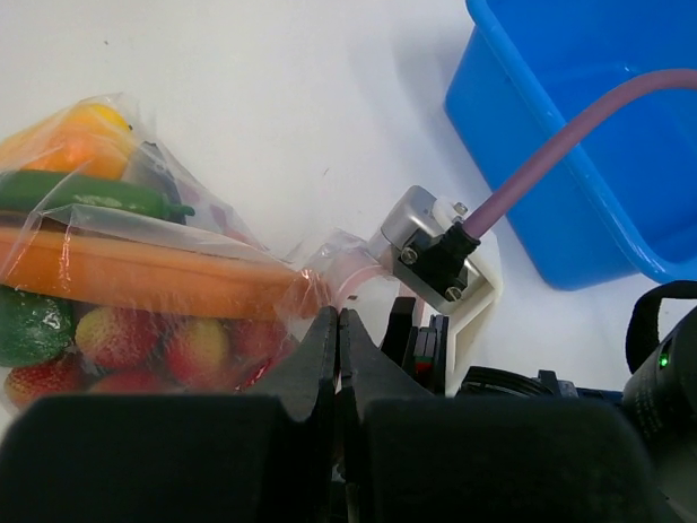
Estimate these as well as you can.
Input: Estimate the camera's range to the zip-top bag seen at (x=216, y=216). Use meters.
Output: ~0.358 m.
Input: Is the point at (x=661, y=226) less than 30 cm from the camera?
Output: No.
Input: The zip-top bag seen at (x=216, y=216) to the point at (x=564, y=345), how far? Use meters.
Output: ~0.336 m.
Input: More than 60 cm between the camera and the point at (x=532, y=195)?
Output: No.
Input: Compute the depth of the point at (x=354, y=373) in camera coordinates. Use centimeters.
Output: ~9.0 cm.
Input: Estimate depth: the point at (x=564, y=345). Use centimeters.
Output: ~41.2 cm.
